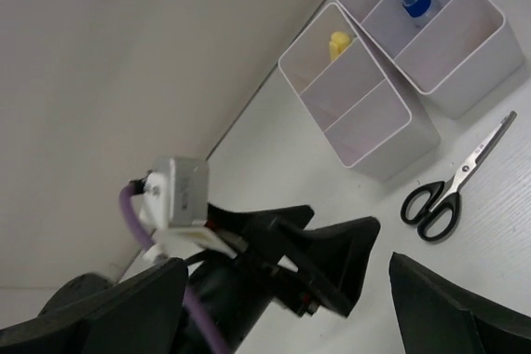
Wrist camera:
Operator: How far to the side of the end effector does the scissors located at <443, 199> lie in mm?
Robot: 162 right
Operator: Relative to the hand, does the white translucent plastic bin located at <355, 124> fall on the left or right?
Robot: right
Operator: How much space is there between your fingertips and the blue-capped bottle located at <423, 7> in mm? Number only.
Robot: 322
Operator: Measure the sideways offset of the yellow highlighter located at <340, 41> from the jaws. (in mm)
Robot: 50 right
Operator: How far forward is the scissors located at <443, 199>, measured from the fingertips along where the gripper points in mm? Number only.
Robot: 187
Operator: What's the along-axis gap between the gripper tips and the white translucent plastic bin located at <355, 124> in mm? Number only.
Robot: 268
